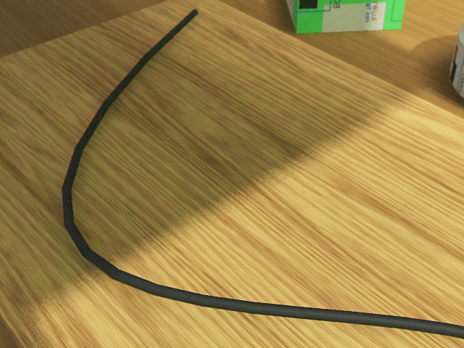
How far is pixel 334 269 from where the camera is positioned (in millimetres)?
257

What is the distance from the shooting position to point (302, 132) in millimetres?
332

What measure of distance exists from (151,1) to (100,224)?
0.837 ft

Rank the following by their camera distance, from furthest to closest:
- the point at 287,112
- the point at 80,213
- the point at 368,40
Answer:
the point at 368,40
the point at 287,112
the point at 80,213

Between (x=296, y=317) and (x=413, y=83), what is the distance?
202 millimetres

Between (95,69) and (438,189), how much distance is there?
21.1 cm

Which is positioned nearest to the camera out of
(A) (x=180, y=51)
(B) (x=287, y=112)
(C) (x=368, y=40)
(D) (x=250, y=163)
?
(D) (x=250, y=163)

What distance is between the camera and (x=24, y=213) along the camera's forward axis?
0.29 m

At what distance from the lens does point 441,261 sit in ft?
0.85

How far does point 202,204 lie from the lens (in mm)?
289

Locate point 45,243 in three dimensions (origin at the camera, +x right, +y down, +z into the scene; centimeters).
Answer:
(-7.8, 2.9, 27.1)

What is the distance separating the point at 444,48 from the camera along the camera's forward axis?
1.374 ft

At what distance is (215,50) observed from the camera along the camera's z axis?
40.3 cm

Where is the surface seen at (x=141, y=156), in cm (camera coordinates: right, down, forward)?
(-4.5, -0.8, 31.8)

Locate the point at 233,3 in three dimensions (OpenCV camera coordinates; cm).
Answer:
(0.1, -12.7, 48.0)

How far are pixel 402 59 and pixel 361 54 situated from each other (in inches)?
1.03

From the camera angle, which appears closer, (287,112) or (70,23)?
(287,112)

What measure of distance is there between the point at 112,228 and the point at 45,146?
2.92 inches

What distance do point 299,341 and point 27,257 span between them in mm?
117

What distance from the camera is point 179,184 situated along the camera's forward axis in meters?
0.30

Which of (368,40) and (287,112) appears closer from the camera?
(287,112)

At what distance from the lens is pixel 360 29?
438mm

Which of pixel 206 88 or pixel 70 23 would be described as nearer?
pixel 206 88
